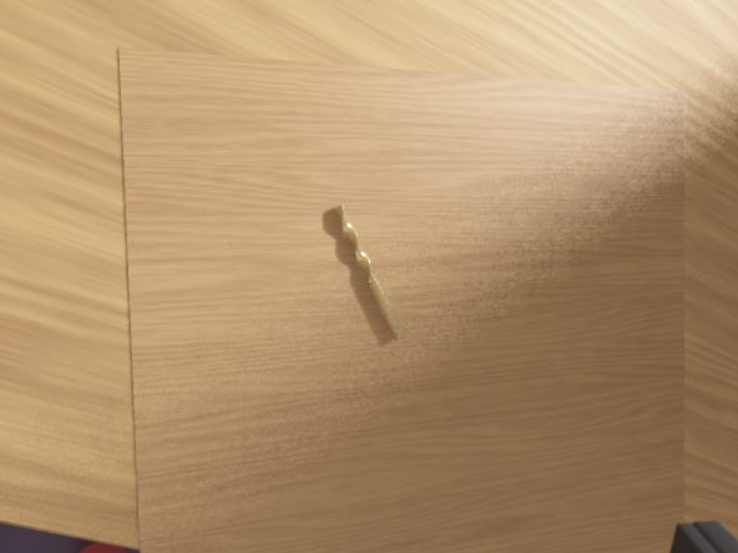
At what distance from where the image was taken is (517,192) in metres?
0.352

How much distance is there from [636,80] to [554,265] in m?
0.132

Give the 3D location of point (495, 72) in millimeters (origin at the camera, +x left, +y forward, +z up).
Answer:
(-71, 343, 116)

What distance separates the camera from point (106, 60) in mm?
256

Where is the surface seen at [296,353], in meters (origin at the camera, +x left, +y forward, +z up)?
(0.038, 0.300, -0.039)

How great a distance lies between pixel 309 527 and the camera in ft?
1.007

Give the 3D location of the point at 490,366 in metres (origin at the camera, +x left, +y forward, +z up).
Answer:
(-0.070, 0.350, -0.052)

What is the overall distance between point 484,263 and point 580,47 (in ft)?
0.478

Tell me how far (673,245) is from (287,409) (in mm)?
276

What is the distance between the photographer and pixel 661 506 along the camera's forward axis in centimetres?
41.0

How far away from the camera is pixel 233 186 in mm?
282

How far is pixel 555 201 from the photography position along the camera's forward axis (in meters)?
0.364

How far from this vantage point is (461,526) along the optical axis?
0.346 meters

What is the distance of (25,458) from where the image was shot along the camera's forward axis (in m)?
0.249

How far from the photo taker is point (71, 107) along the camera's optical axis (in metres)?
0.251

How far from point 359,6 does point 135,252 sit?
17.1cm
